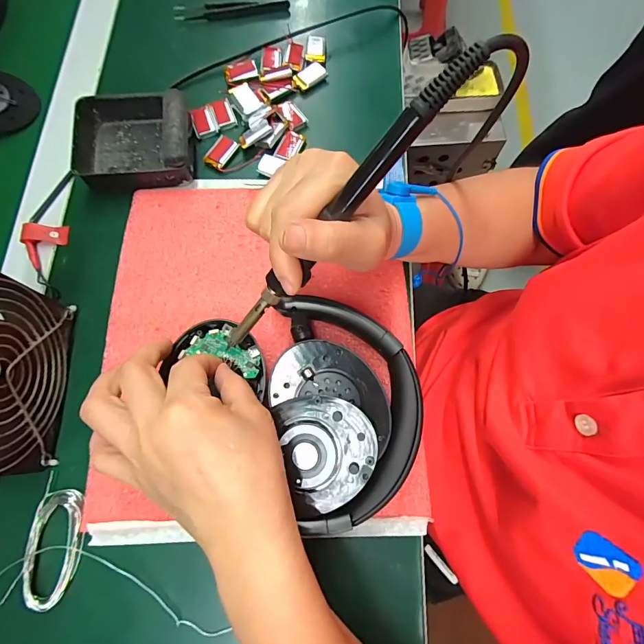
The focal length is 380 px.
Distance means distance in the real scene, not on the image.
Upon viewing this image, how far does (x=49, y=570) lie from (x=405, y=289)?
313 millimetres

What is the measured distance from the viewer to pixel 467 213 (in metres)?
0.30

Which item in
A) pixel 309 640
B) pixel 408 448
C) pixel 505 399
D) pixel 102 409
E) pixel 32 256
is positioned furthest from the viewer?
pixel 32 256

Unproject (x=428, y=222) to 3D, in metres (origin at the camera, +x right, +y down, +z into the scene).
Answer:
(0.077, -0.072, 0.276)

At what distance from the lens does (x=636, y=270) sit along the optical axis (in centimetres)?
21.6

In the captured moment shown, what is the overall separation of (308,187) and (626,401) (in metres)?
0.19

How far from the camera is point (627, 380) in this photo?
0.19m

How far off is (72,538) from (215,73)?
42.2 cm

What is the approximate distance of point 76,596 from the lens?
0.25 metres

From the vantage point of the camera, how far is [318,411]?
24.2cm

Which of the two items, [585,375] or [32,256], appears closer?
[585,375]

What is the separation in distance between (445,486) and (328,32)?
0.45m

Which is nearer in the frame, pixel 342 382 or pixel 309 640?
pixel 309 640

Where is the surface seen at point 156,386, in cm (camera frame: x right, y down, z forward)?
(-9.2, 3.6, 21.3)

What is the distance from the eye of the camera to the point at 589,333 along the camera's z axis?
0.758 feet

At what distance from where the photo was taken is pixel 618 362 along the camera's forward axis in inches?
8.21

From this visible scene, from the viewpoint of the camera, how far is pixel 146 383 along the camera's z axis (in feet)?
0.69

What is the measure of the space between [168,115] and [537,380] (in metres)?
0.35

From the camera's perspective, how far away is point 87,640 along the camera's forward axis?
24.3 cm

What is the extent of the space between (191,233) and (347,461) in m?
0.22

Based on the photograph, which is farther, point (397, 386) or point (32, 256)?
point (32, 256)

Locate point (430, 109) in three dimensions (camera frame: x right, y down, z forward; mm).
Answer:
(48, -93, 167)

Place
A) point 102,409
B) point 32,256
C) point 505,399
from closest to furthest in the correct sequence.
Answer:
point 102,409 → point 505,399 → point 32,256
